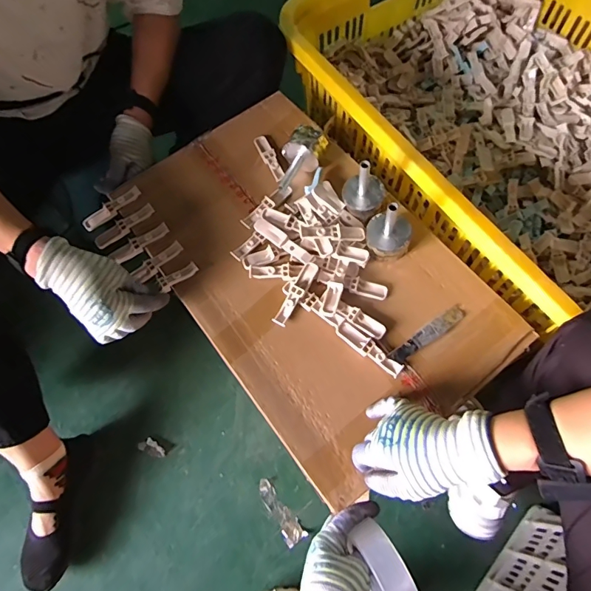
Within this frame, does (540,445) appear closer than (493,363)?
Yes

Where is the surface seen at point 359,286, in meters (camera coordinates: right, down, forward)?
(0.091, -0.013, 0.600)

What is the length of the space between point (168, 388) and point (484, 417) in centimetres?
66.8

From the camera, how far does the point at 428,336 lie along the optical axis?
22.22 inches

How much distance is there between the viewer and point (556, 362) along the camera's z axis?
44.6 centimetres

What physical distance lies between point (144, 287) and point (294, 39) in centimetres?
50.3

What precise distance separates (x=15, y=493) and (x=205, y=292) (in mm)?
664

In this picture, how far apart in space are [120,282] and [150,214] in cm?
14.8

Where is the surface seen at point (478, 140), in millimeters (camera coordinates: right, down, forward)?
(349, -296, 803)

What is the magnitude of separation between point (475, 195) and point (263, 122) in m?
0.420

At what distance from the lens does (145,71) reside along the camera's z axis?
71.6cm

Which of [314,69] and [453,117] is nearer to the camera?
[314,69]

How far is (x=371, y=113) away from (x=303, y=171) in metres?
0.135

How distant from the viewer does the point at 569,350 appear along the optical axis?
1.428 feet

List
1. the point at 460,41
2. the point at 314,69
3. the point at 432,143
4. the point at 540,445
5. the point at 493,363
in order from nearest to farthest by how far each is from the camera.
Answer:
the point at 540,445
the point at 493,363
the point at 314,69
the point at 432,143
the point at 460,41

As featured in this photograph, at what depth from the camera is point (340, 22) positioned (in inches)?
33.28

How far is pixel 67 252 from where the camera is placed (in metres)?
0.521

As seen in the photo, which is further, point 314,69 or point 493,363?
point 314,69

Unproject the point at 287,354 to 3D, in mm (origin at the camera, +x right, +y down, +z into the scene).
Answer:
(-12, 81, 572)

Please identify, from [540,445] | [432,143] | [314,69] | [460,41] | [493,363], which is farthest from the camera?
[460,41]

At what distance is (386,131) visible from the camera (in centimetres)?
63.7

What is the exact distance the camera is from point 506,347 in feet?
1.830

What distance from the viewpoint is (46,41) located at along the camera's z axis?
639mm
